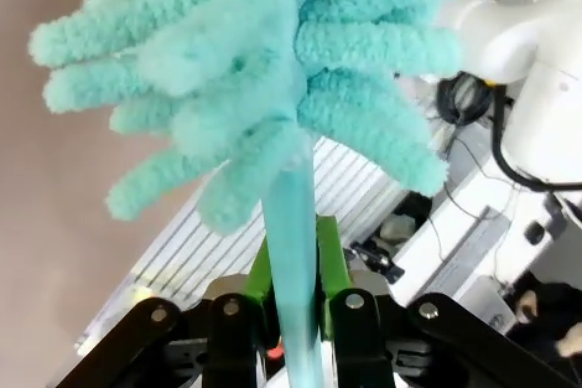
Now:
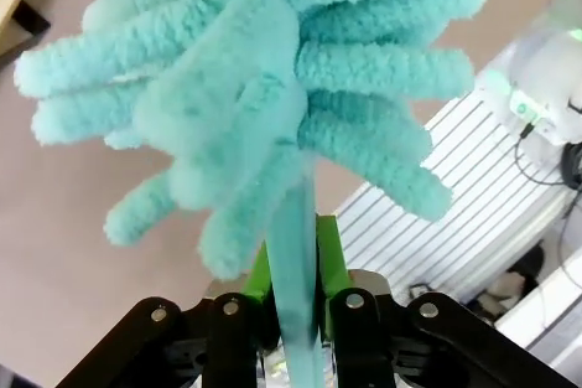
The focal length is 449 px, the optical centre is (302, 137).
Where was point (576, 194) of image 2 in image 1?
[455, 128]
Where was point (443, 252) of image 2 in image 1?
[333, 194]
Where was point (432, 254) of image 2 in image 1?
[323, 196]
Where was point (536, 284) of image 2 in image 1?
[427, 217]
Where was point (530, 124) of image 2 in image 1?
hidden
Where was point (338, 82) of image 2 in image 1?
moved
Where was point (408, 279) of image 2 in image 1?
hidden
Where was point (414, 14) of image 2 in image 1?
moved
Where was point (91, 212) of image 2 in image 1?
out of view
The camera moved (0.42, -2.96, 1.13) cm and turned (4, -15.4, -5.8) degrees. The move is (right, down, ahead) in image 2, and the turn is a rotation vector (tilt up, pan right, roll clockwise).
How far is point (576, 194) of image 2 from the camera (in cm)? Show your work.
Match in image 1: (455, 128)
Lens distortion: too large to triangulate
Depth ≈ 81.3 cm
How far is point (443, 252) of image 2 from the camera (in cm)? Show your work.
Match in image 1: (333, 194)
Lens distortion: too large to triangulate
Depth ≈ 81.7 cm
